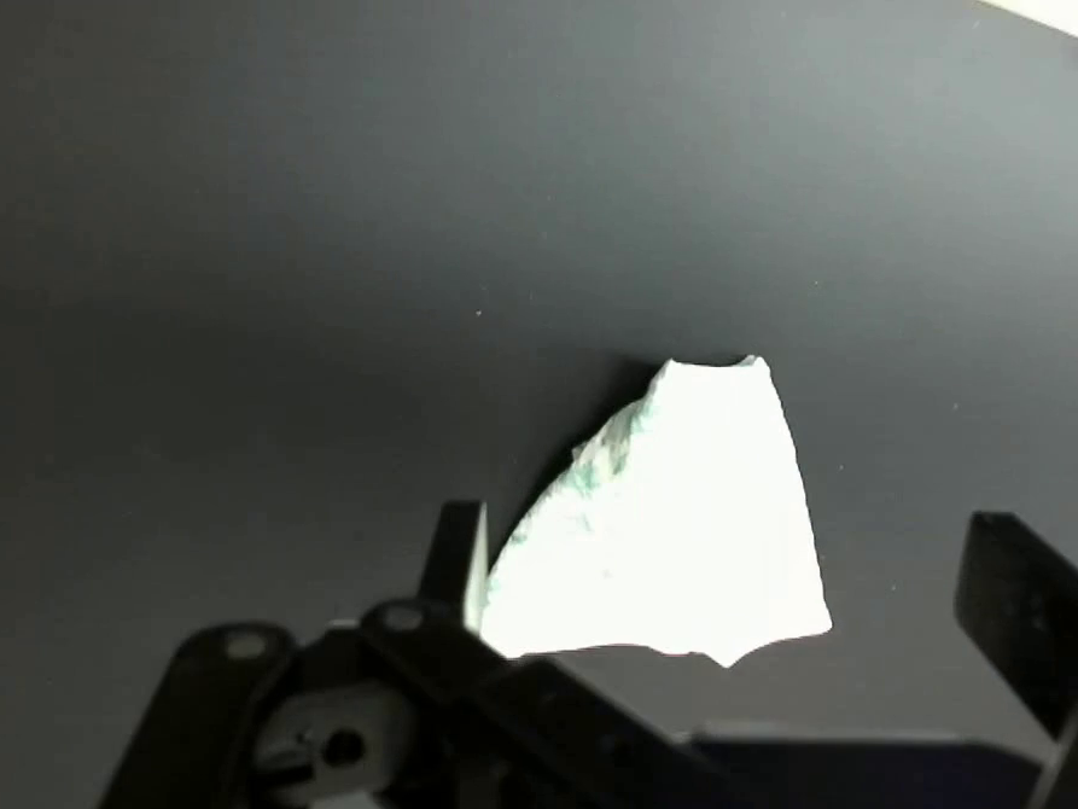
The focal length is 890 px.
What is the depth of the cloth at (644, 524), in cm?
50.1
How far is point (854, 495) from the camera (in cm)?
50.4
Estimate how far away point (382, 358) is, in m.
0.463
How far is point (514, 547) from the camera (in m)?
0.502
